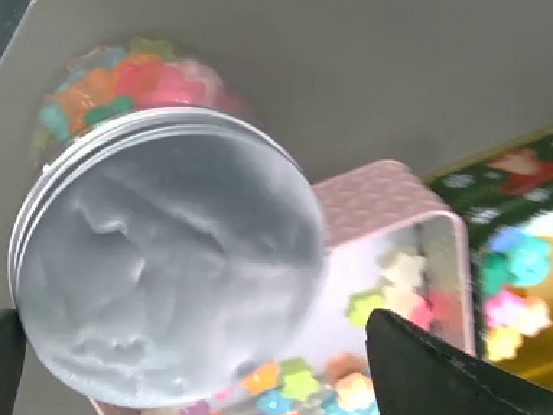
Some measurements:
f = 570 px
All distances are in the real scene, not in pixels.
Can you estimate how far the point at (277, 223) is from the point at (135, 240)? around 1.4 inches
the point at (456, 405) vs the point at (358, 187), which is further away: the point at (358, 187)
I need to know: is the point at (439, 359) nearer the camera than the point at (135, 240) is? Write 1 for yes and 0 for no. 1
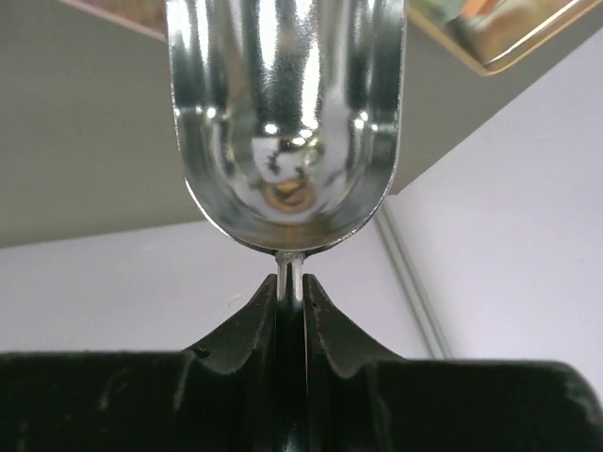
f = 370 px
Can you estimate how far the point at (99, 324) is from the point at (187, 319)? around 4.3 inches
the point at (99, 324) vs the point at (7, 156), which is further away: the point at (99, 324)
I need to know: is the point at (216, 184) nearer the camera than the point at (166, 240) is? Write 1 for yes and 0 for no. 1
